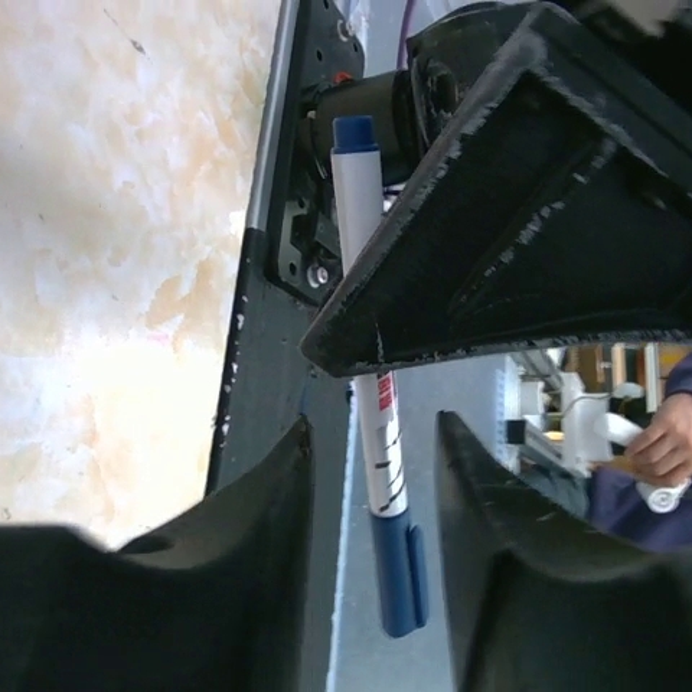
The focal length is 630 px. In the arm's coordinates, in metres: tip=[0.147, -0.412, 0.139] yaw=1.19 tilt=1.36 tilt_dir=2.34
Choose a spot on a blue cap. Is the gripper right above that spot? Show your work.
Blue cap: pixel (353, 126)
Where the gripper would land: (34, 443)
Error right in the picture ≈ -0.027 m, ignoring height (the point only appears right of the landing spot because of the viewpoint)
Error up in the picture ≈ 0.064 m
Picture right, in the arm's axes = (cos(yaw), sin(yaw)) = (cos(1.19), sin(1.19)) = (0.372, 0.928)
Picture up, in the arm's axes = (-sin(yaw), cos(yaw)) = (-0.928, 0.372)
Move = error right · picture right + error up · picture up = -0.027 · (0.372, 0.928) + 0.064 · (-0.928, 0.372) = (-0.069, -0.001) m
Target = tip + move = (0.147, -0.412) + (-0.069, -0.001) = (0.078, -0.413) m
Distance to move = √((-0.069)² + (-0.001)²) = 0.069 m
Lined up (within 0.02 m)? 0.069 ≥ 0.02, so no
